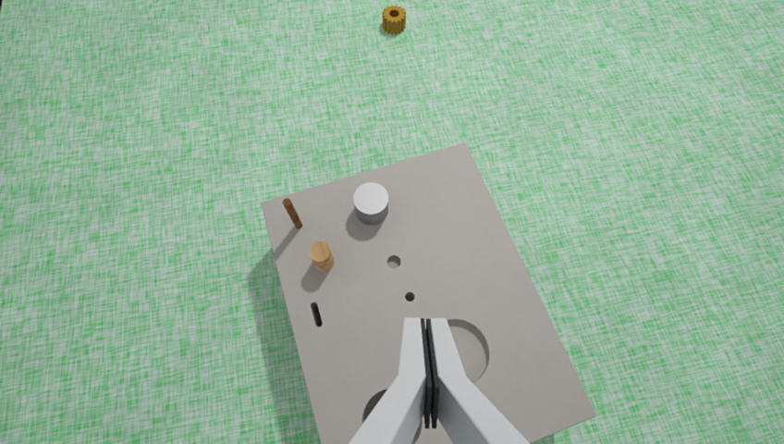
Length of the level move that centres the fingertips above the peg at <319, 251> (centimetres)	8.9 cm
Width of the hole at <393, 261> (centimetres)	1.0 cm
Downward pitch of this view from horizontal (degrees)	68 degrees
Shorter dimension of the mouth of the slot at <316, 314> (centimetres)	0.5 cm
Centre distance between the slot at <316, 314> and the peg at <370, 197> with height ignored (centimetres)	8.4 cm
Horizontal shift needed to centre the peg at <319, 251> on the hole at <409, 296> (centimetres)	6.4 cm
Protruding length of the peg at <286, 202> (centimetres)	4.0 cm
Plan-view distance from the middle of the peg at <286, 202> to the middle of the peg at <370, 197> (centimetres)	5.4 cm
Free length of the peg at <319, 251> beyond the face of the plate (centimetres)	2.3 cm
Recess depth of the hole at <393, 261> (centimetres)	0.5 cm
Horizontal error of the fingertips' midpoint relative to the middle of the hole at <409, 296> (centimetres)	4.6 cm
